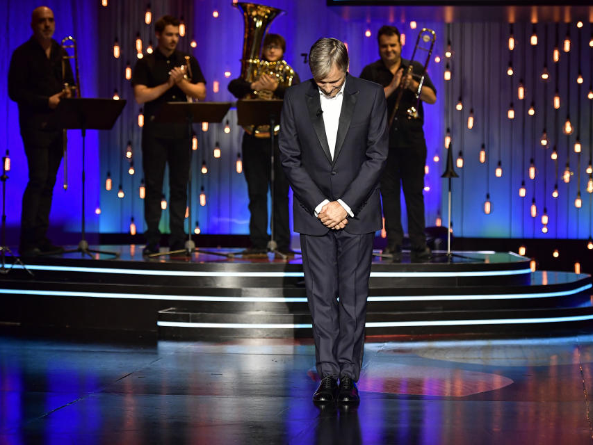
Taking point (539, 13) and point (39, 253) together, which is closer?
point (39, 253)

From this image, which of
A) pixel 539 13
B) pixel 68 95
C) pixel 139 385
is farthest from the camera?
pixel 539 13

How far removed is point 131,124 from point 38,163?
6549mm

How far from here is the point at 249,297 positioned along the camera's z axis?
11.7 m

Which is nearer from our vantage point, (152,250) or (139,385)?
(139,385)

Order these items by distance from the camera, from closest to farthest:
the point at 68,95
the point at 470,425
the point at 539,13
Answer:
the point at 470,425
the point at 68,95
the point at 539,13

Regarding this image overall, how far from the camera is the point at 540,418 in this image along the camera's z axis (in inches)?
276

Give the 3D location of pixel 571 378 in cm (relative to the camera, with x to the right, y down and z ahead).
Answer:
(137, 78, 870)

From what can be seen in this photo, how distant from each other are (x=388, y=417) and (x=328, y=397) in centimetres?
48

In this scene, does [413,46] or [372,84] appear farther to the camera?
[413,46]

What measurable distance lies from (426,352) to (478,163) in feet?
30.2

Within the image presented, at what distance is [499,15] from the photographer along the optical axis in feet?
58.5

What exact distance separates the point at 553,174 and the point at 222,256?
6.54 meters

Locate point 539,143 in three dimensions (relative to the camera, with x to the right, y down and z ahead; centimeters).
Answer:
(264, -86, 1895)

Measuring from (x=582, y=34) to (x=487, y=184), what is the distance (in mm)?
1941

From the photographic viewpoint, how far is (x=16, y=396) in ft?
25.7

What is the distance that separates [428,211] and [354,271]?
11874mm

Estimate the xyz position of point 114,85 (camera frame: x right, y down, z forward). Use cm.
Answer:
(-205, -154, 1963)

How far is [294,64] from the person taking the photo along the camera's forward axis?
19.5 m

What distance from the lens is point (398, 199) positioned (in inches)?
520

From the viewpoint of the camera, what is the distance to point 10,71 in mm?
13213

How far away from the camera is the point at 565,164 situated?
18821mm

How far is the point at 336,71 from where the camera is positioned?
23.4 feet
